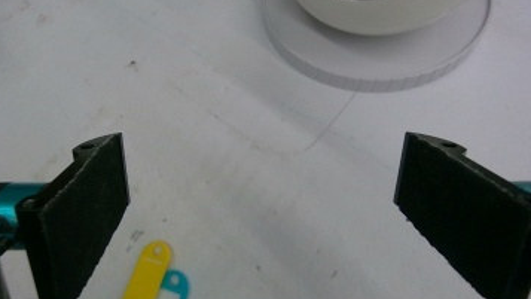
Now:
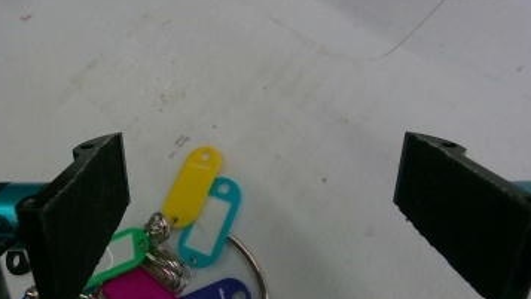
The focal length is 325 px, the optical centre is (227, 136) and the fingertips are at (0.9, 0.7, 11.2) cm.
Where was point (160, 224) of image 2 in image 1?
out of view
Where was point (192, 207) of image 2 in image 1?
out of view
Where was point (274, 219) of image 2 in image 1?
out of view
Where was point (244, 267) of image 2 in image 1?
out of view
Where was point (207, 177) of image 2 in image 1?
[159, 271]
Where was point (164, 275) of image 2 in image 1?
out of view
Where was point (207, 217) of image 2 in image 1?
out of view
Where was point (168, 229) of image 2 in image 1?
out of view
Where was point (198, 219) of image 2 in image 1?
out of view
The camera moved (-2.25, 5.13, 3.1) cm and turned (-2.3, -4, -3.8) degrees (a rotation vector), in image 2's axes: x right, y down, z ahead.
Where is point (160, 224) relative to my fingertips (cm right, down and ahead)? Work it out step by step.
Same point in image 1: out of view, so can't triangulate
Estimated depth: about 16.3 cm
Right of the camera = (x - centre x) * depth / focal length = (160 - 227) * 16.3 / 325 = -3.4 cm
Down from the camera = (y - centre y) * depth / focal length = (224 - 136) * 16.3 / 325 = 4.4 cm
Offset = (right, down, depth) - fingertips = (-3.4, 4.4, 16.3) - (0.9, 0.7, 11.2) = (-4.3, 3.7, 5.1) cm
Would closing now pinch that exact spot? no
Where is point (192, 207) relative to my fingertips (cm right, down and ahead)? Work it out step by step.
Same point in image 1: out of view, so can't triangulate
Estimated depth: about 16.5 cm
Right of the camera = (x - centre x) * depth / focal length = (192 - 227) * 16.5 / 325 = -1.8 cm
Down from the camera = (y - centre y) * depth / focal length = (207 - 136) * 16.5 / 325 = 3.6 cm
Offset = (right, down, depth) - fingertips = (-1.8, 3.6, 16.5) - (0.9, 0.7, 11.2) = (-2.7, 2.9, 5.3) cm
Would closing now pinch that exact spot? no
